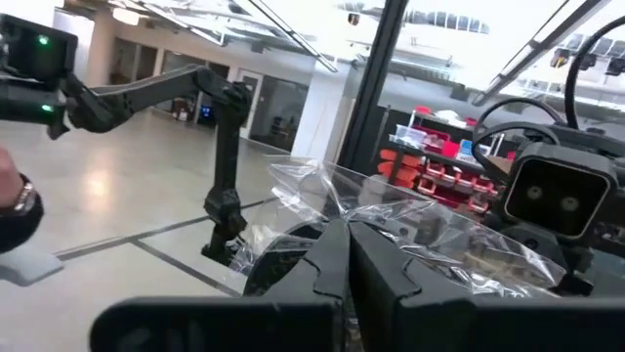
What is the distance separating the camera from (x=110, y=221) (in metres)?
2.376

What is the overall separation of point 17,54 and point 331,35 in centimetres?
458.8

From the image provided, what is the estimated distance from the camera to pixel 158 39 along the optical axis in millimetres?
5038

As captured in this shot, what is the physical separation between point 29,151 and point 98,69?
2178mm

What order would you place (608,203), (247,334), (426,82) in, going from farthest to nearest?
(426,82) > (608,203) > (247,334)

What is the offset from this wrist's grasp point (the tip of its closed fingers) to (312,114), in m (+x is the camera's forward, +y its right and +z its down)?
(4.895, -0.027, -1.012)

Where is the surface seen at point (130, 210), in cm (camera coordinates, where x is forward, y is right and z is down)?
(262.8, -153.3, 27.3)

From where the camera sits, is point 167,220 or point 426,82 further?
point 426,82

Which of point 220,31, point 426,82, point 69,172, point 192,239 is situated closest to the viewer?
point 192,239

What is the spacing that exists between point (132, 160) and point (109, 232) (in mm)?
1973

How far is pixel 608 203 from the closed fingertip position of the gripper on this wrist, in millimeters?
168

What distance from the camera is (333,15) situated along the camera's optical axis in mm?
4330

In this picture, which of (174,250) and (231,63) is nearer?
(174,250)

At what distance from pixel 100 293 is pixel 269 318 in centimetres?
202.7

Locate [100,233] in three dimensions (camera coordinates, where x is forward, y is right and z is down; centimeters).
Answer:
(217.2, -147.9, 38.1)

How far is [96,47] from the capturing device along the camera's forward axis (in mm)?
4816

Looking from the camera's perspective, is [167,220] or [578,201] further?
[167,220]

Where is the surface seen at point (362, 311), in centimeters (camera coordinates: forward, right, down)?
(8.3, 1.3, 3.5)

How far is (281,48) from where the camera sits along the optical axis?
494.4cm

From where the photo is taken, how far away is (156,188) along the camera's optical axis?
326.6 centimetres

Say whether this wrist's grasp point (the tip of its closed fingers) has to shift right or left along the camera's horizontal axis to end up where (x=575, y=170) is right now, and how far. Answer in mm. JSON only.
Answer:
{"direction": "right", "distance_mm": 139}

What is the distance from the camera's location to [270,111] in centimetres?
516.2

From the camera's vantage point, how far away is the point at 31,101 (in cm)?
38.0

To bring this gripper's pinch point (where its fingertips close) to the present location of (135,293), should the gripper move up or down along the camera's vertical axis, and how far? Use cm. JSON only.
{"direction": "down", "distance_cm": 61.1}

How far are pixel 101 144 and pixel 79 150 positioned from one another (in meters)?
0.543

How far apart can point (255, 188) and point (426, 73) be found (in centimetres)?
274.3

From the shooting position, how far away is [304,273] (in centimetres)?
6.7
